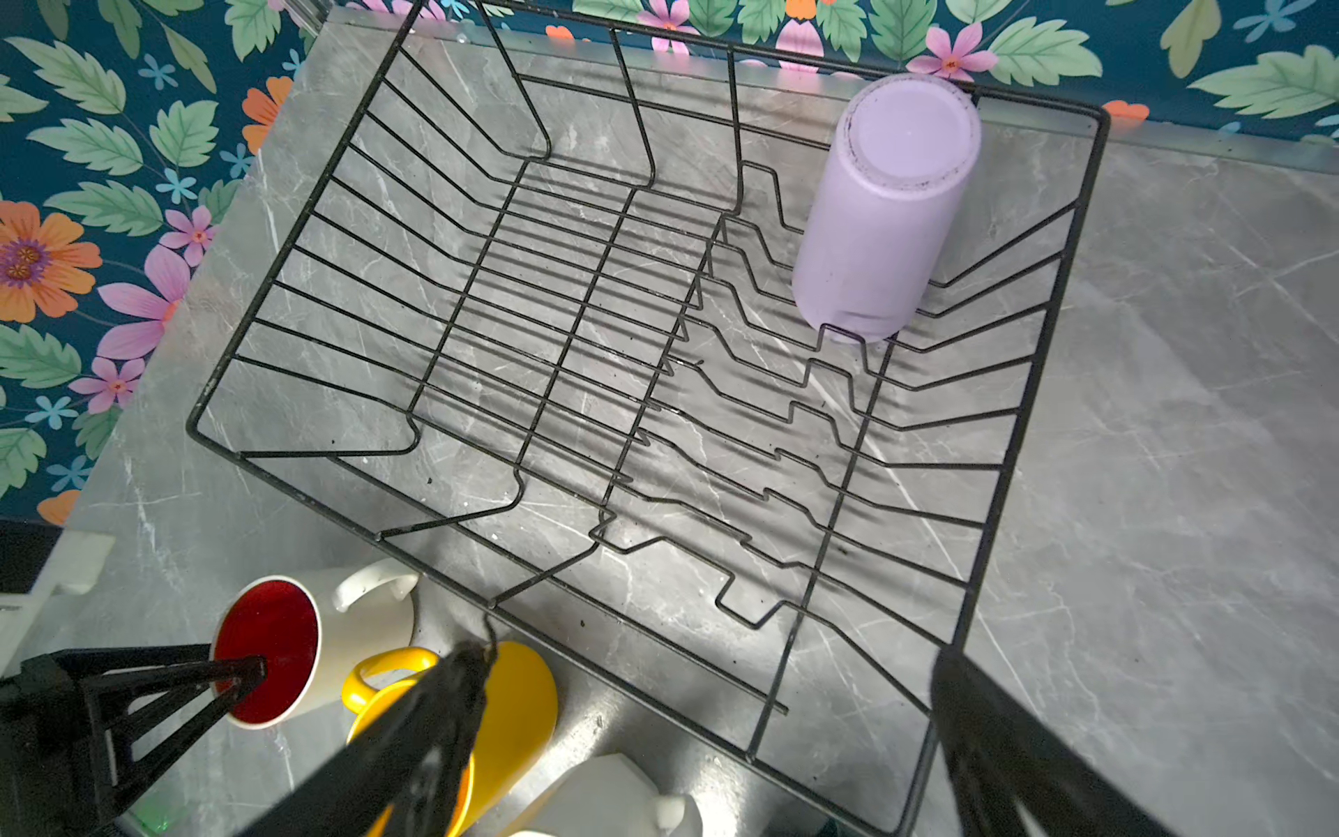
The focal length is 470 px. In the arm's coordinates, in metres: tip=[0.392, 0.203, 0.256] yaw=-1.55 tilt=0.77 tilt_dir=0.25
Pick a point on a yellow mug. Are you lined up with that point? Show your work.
Yellow mug: pixel (518, 725)
Going straight down, the gripper lands at: (769, 582)
Offset right in the picture ≈ -0.152 m
Offset up in the picture ≈ -0.076 m
Picture right, in the arm's axes = (cos(yaw), sin(yaw)) = (cos(-1.55), sin(-1.55)) = (0.021, -1.000)
Picture up, in the arm's axes = (-sin(yaw), cos(yaw)) = (1.000, 0.021)
Move = offset right × picture right + offset up × picture up = -0.152 × (0.021, -1.000) + (-0.076) × (1.000, 0.021) = (-0.079, 0.150) m
New position = tip + move = (0.392, 0.203) + (-0.079, 0.150) = (0.313, 0.353) m
Distance to move = √((-0.079)² + 0.150²) = 0.170 m
Lined up (within 0.02 m)? 0.170 ≥ 0.02, so no
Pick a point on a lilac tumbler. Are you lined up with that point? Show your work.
Lilac tumbler: pixel (904, 152)
Going straight down, the gripper lands at: (769, 582)
Offset right in the picture ≈ 0.074 m
Offset up in the picture ≈ 0.176 m
Picture right, in the arm's axes = (cos(yaw), sin(yaw)) = (cos(-1.55), sin(-1.55)) = (0.021, -1.000)
Picture up, in the arm's axes = (-sin(yaw), cos(yaw)) = (1.000, 0.021)
Move = offset right × picture right + offset up × picture up = 0.074 × (0.021, -1.000) + 0.176 × (1.000, 0.021) = (0.178, -0.070) m
New position = tip + move = (0.392, 0.203) + (0.178, -0.070) = (0.570, 0.133) m
Distance to move = √(0.178² + (-0.070)²) = 0.191 m
Lined up (within 0.02 m)? 0.191 ≥ 0.02, so no
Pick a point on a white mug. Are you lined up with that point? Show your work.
White mug: pixel (337, 608)
Going straight down, the gripper lands at: (769, 582)
Offset right in the picture ≈ -0.273 m
Offset up in the picture ≈ -0.013 m
Picture right, in the arm's axes = (cos(yaw), sin(yaw)) = (cos(-1.55), sin(-1.55)) = (0.021, -1.000)
Picture up, in the arm's axes = (-sin(yaw), cos(yaw)) = (1.000, 0.021)
Move = offset right × picture right + offset up × picture up = -0.273 × (0.021, -1.000) + (-0.013) × (1.000, 0.021) = (-0.019, 0.273) m
New position = tip + move = (0.392, 0.203) + (-0.019, 0.273) = (0.373, 0.476) m
Distance to move = √((-0.019)² + 0.273²) = 0.274 m
Lined up (within 0.02 m)? 0.274 ≥ 0.02, so no
